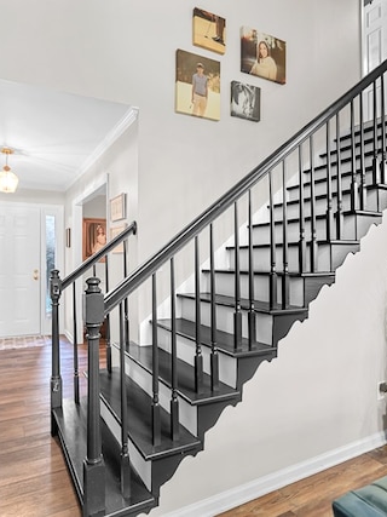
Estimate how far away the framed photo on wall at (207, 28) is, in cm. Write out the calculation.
Opposite edges: (194, 7), (223, 54)
True size: about 42.2 cm
Apparent size = sqrt((223 - 194)^2 + (54 - 7)^2) = 55 px
Focal length: about 360 px
Depth = focal length * true size / apparent size = 360 * 42.2 / 55 = 276.2 cm
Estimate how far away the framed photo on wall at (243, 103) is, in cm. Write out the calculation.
Opposite edges: (245, 83), (245, 120)
True size: about 29.9 cm
Apparent size = 120 - 83 = 37 px
Depth = focal length * true size / apparent size = 360 * 29.9 / 37 = 290.9 cm
